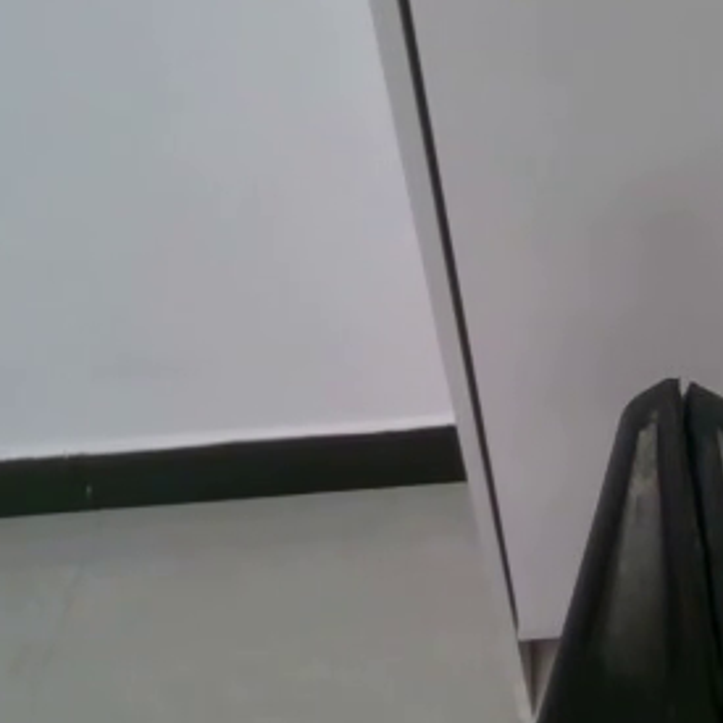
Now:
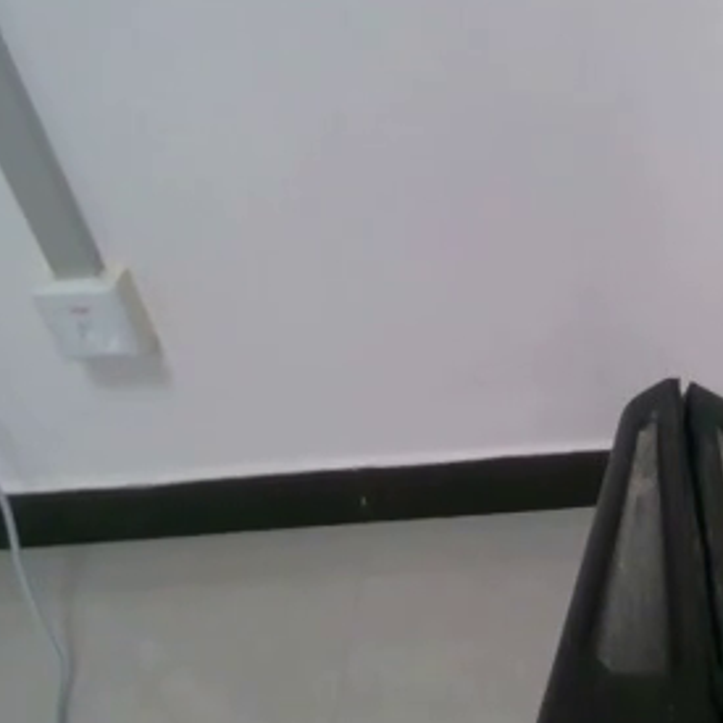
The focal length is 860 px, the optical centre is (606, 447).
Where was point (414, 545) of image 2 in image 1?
[134, 538]
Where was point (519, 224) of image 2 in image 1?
[166, 187]
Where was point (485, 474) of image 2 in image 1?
[205, 461]
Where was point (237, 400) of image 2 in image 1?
out of view
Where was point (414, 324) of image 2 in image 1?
[75, 301]
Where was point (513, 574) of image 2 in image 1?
[235, 573]
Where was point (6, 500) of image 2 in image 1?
out of view
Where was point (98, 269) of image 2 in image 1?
out of view
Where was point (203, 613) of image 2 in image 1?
out of view
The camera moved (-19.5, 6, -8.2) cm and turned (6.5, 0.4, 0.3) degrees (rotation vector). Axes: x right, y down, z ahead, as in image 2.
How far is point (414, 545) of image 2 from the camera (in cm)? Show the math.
In image 1: (134, 538)
Lens distortion: small
Without the rotation = (134, 538) rotated by (-6.5, -0.4, -0.3) degrees = (118, 641)
Parallax in x = 118 − 414 = -296 px
Pixels from centre = 118 − 606 = -488 px
Depth = (focal length × move right − pixels from centre × move ahead) ÷ parallax = (860 × (-19.5) − (-488) × (-8.2)) ÷ (-296) = (-16770 − 4001.6) ÷ (-296) = -20771.6 ÷ (-296) = 70.2 cm
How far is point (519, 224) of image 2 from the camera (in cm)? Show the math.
In image 1: (166, 187)
Lens distortion: small
Without the rotation = (166, 187) rotated by (-6.5, -0.4, -0.3) degrees = (169, 292)
Parallax in x = 169 − 519 = -350 px
Pixels from centre = 169 − 606 = -437 px
Depth = (focal length × move right − pixels from centre × move ahead) ÷ parallax = (860 × (-19.5) − (-437) × (-8.2)) ÷ (-350) = (-16770 − 3583.4) ÷ (-350) = -20353.4 ÷ (-350) = 58.2 cm
